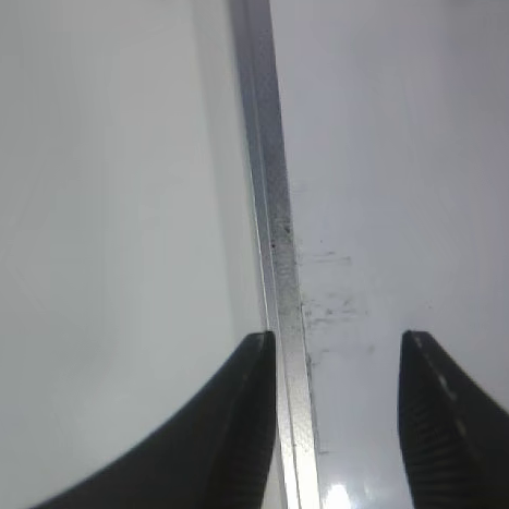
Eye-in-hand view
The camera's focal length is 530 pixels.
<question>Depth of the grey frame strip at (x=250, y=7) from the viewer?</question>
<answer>I'd say 235 mm.</answer>
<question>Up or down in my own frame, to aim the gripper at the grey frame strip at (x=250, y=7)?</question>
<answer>The gripper should go up.</answer>
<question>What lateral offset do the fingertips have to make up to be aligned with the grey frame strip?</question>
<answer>My estimate is 38 mm to the left.</answer>
